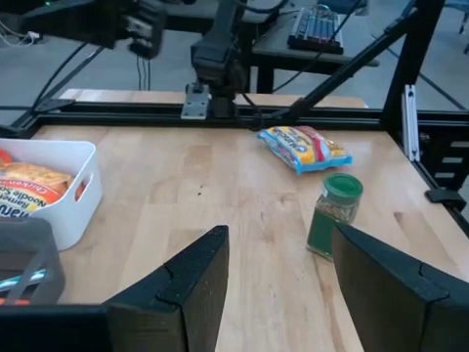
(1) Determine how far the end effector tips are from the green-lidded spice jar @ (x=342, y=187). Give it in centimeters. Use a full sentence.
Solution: The Euclidean distance from the gripper fingertips to the green-lidded spice jar @ (x=342, y=187) is 26.2 centimeters.
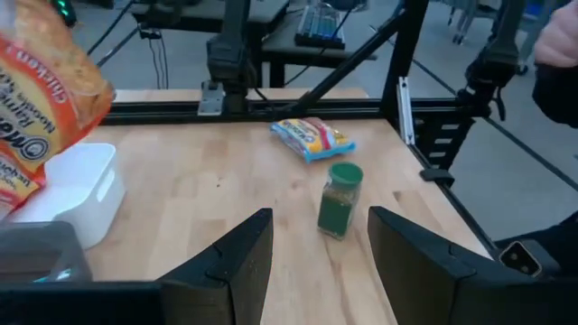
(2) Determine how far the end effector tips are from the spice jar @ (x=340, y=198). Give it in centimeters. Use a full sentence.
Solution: The Euclidean distance from the gripper fingertips to the spice jar @ (x=340, y=198) is 26.9 centimeters.
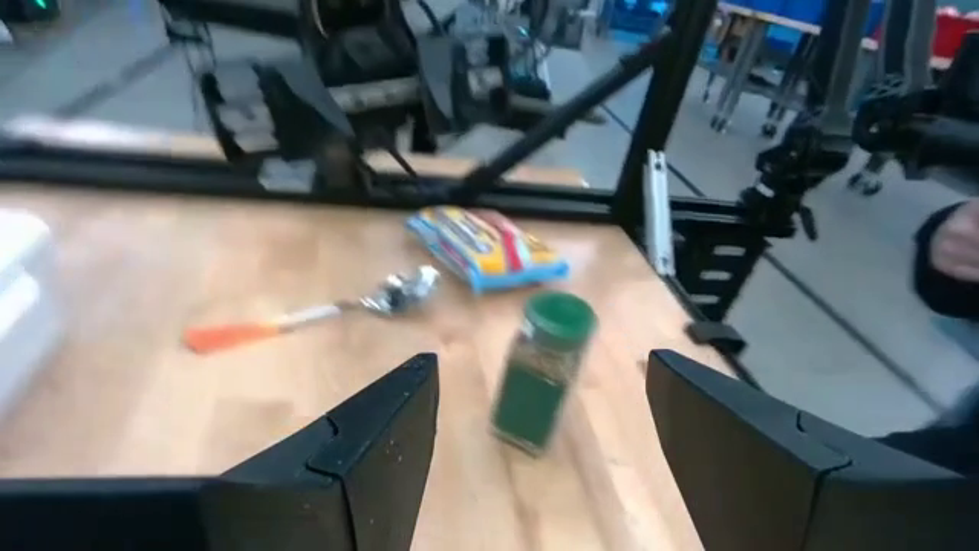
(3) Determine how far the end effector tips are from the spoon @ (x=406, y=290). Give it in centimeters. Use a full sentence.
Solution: The Euclidean distance from the gripper fingertips to the spoon @ (x=406, y=290) is 33.1 centimeters.
